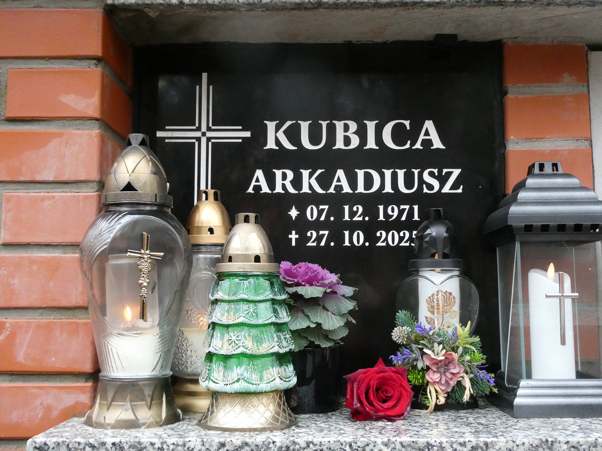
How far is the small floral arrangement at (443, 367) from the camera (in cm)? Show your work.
Edges: (389, 357), (485, 357)
Physical size ≈ 12.3 cm
Size in the image = 485 - 389 = 96 px
Focal length ≈ 690 px
Depth = focal length × physical size / size in the image = 690 × 12.3 / 96 = 88.4 cm
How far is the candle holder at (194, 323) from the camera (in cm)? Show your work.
Edges: (213, 189), (186, 411)
Physical size ≈ 30.1 cm
Size in the image = √((213 - 186)² + (411 - 189)²) = 224 px
Depth = focal length × physical size / size in the image = 690 × 30.1 / 224 = 92.7 cm
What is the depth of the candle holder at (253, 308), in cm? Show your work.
Edges: (247, 213), (247, 431)
Physical size ≈ 26.0 cm
Size in the image = 431 - 213 = 218 px
Depth = focal length × physical size / size in the image = 690 × 26.0 / 218 = 82.3 cm
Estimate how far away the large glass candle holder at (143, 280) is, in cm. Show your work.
Edges: (136, 133), (136, 428)
Physical size ≈ 35.7 cm
Size in the image = 428 - 133 = 295 px
Depth = focal length × physical size / size in the image = 690 × 35.7 / 295 = 83.5 cm
